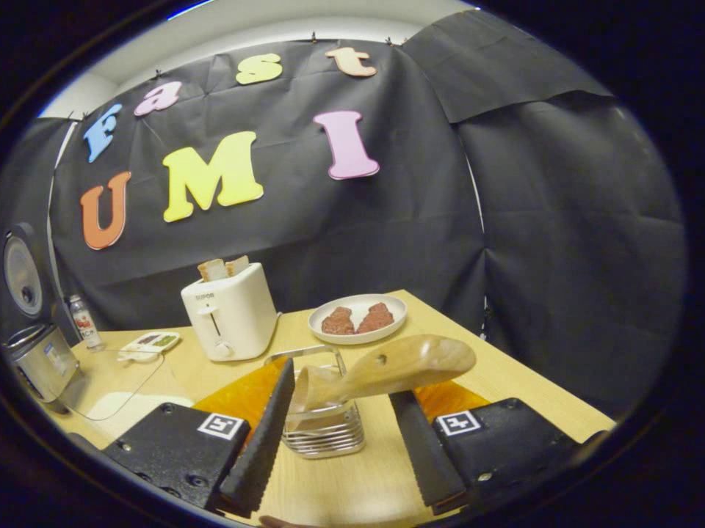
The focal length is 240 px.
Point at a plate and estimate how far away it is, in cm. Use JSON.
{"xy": [358, 303], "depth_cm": 56.1}
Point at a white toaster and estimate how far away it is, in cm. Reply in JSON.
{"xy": [228, 303], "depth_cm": 37.7}
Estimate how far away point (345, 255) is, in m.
0.740
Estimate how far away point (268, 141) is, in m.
0.673
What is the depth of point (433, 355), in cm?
8.5
